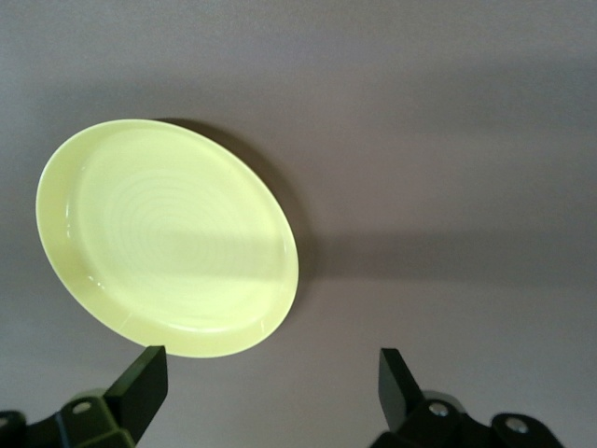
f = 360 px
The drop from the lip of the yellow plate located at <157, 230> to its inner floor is 17 millimetres.
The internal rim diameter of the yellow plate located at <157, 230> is 177 millimetres.
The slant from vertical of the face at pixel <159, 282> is 89°.
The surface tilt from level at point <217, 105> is 0°.
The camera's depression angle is 62°.
